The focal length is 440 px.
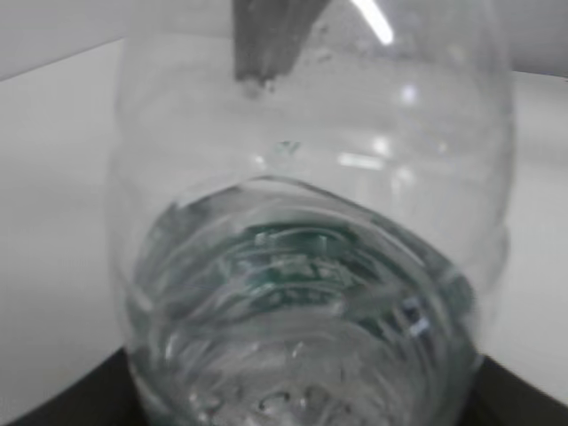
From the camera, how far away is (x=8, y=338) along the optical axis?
146 millimetres

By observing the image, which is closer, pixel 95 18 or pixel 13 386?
pixel 13 386

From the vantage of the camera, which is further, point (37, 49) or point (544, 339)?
point (37, 49)

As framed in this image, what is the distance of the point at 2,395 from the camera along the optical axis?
13.0 centimetres

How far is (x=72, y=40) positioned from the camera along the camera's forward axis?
41.1 cm

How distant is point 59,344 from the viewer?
147mm

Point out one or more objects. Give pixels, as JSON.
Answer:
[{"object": "bottle", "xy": [311, 266]}]

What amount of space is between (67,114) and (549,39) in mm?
405

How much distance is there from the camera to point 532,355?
15.3cm

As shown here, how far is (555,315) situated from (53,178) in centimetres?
24.4

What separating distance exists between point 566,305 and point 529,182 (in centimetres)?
10.2

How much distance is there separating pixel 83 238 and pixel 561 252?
217mm

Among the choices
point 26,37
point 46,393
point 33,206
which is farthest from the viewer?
point 26,37

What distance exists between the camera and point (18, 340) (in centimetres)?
14.6

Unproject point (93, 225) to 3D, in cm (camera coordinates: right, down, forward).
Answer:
(-8.9, 1.3, 20.5)

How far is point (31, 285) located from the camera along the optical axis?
0.169 meters

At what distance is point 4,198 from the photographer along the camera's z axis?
218 mm

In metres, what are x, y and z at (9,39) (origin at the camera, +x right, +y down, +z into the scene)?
(-0.219, -0.127, 0.350)
